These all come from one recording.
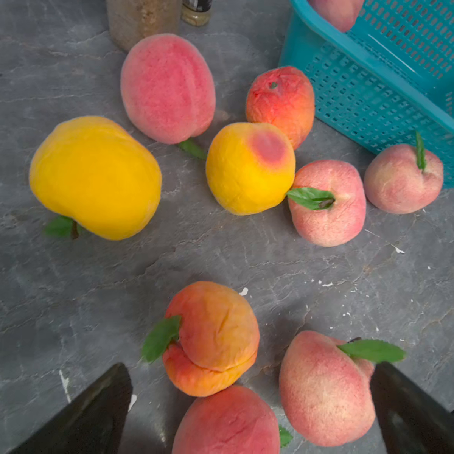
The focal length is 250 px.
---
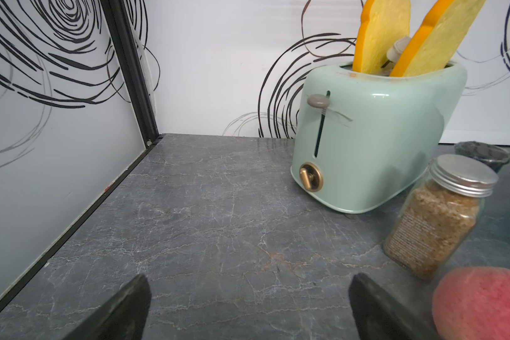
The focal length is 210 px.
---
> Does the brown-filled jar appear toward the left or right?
right
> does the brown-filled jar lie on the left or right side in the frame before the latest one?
left
